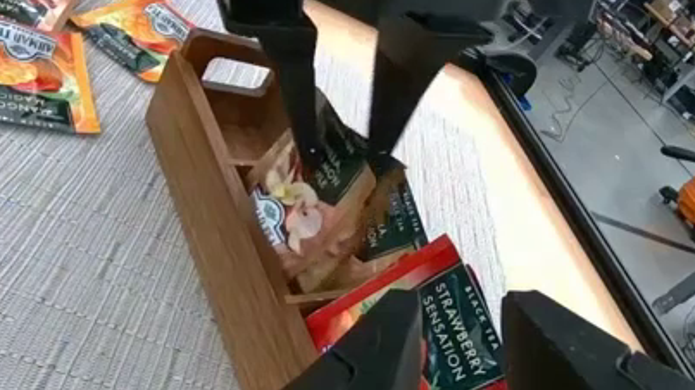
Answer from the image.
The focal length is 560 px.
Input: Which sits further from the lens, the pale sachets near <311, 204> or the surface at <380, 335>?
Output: The pale sachets near <311, 204>.
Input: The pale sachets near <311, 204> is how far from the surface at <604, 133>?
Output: 421.4 centimeters.
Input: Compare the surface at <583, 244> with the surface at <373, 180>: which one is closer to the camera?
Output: The surface at <373, 180>.
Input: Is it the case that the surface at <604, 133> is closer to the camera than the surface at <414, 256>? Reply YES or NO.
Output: NO.
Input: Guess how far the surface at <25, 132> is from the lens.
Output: 28.3 centimeters.
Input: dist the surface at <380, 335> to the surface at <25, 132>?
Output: 26.4 centimeters.
